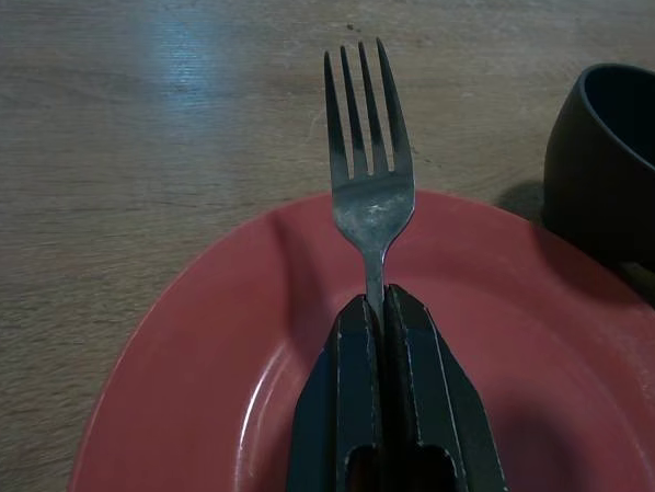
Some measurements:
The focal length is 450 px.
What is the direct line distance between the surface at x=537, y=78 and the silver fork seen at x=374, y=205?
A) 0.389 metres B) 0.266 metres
B) 0.266 metres

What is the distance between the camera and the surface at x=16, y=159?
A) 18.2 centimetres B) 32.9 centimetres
A) 18.2 centimetres

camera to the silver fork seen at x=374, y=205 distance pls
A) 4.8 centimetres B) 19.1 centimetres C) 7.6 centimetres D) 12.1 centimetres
D) 12.1 centimetres

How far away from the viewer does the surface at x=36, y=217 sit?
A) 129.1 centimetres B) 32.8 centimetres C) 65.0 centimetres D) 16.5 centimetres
D) 16.5 centimetres

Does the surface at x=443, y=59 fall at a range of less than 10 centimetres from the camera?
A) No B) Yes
A) No

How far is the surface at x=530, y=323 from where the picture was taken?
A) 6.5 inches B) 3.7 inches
A) 6.5 inches

